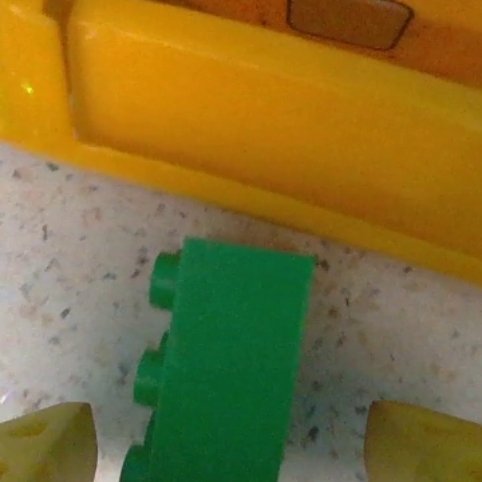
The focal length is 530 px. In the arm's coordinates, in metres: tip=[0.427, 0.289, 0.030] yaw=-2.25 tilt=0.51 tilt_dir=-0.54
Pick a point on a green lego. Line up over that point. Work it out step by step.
Green lego: pixel (217, 379)
Going straight down, the gripper lands at: (229, 429)
Gap right in the image ≈ 0.000 m
Gap up in the image ≈ 0.013 m
Image right, in the arm's axes = (cos(yaw), sin(yaw)) = (cos(-2.25), sin(-2.25)) = (-0.628, -0.778)
Image up, in the arm's axes = (-sin(yaw), cos(yaw)) = (0.778, -0.628)
Move = gap right · image right + gap up · image up = 0.000 · (-0.628, -0.778) + 0.013 · (0.778, -0.628) = (0.010, -0.008) m
Target = tip + move = (0.427, 0.289) + (0.010, -0.008) = (0.437, 0.281) m
Length of the move = √(0.010² + (-0.008)²) = 0.013 m
Lined up already (within 0.02 m)? 0.013 < 0.02, so yes
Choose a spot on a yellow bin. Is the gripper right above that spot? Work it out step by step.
Yellow bin: pixel (405, 82)
Going straight down, the gripper lands at: (229, 429)
Gap right in the image ≈ 0.023 m
Gap up in the image ≈ 0.049 m
Image right, in the arm's axes = (cos(yaw), sin(yaw)) = (cos(-2.25), sin(-2.25)) = (-0.628, -0.778)
Image up, in the arm's axes = (-sin(yaw), cos(yaw)) = (0.778, -0.628)
Move = gap right · image right + gap up · image up = 0.023 · (-0.628, -0.778) + 0.049 · (0.778, -0.628) = (0.024, -0.049) m
Target = tip + move = (0.427, 0.289) + (0.024, -0.049) = (0.451, 0.240) m
Length of the move = √(0.024² + (-0.049)²) = 0.055 m
Lined up (within 0.02 m)? 0.055 ≥ 0.02, so no
